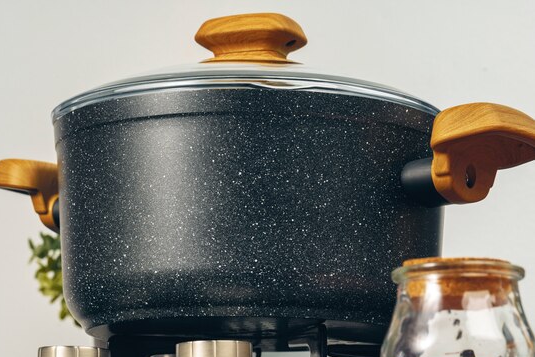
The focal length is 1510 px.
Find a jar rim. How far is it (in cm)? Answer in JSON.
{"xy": [458, 266], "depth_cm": 78.0}
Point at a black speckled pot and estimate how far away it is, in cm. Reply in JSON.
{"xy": [238, 211], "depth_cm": 91.3}
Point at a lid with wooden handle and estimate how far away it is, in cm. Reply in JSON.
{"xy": [245, 67], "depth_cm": 97.6}
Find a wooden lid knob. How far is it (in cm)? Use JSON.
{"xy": [251, 38], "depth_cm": 101.8}
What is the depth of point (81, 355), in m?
0.946
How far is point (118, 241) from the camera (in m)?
0.941
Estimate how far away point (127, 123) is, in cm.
95.0
